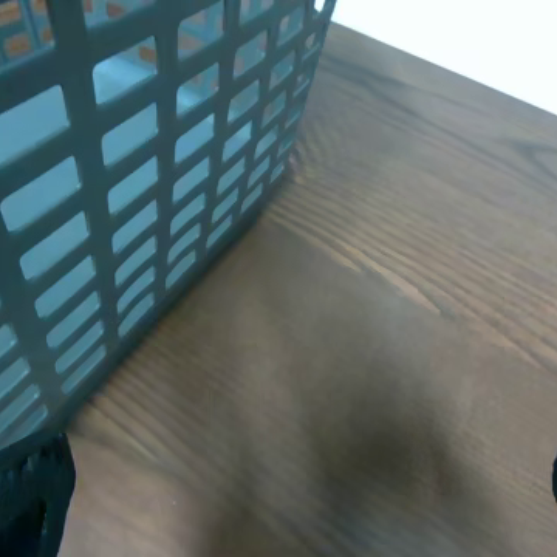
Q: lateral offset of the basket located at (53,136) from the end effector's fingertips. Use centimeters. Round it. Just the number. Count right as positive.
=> -7
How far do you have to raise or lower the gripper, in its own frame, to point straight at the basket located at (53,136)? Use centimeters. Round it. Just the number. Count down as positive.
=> -5
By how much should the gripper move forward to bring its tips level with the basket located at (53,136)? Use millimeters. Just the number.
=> 64
